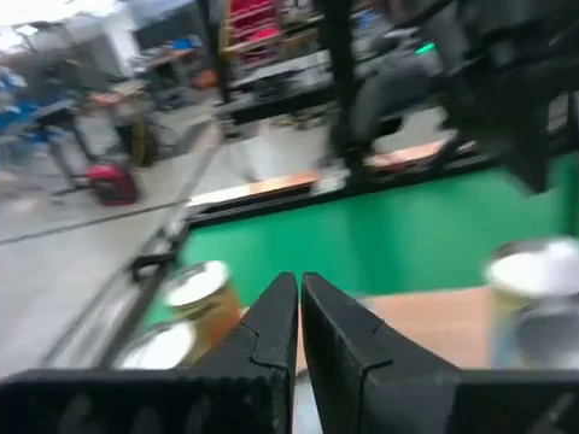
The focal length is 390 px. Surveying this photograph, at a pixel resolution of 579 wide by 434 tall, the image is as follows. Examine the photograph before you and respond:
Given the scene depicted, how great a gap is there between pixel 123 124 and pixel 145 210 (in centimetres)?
152.6

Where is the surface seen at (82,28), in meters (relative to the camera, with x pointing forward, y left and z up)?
(4.812, 2.655, 2.423)

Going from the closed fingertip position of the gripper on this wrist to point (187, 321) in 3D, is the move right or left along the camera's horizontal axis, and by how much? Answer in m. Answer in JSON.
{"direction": "left", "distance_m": 0.099}

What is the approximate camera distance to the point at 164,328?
0.333 metres

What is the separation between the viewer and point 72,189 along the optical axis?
4556mm

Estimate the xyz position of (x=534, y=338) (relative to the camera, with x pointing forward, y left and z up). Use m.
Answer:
(0.240, -0.145, -0.072)

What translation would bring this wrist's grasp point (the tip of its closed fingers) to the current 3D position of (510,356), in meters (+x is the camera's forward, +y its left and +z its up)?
(0.126, -0.127, -0.062)

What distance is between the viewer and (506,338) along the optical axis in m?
0.245

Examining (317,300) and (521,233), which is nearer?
(317,300)

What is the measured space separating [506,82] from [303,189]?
0.567 m

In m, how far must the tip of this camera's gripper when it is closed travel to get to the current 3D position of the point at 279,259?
0.530

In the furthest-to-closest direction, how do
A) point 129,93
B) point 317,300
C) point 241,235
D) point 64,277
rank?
point 129,93, point 64,277, point 241,235, point 317,300

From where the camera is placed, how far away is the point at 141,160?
458.0 cm

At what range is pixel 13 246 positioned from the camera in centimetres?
362.4

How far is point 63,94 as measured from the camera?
4.054 m

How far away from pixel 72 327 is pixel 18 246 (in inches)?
76.97

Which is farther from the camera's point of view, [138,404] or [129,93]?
[129,93]

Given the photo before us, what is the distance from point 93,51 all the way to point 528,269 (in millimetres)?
5772

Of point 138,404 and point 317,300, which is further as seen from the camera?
point 317,300

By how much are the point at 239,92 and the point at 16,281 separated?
9.309 ft

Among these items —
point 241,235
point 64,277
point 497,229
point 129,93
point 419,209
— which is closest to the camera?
point 497,229

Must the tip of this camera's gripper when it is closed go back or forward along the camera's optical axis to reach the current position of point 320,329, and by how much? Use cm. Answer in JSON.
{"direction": "back", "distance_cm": 3.0}

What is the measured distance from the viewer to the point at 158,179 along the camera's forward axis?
411.7 centimetres

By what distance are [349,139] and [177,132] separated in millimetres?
4927

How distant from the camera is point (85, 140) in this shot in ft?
14.349

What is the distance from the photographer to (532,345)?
0.236 metres

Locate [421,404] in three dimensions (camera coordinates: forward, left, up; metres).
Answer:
(0.042, -0.014, -0.020)
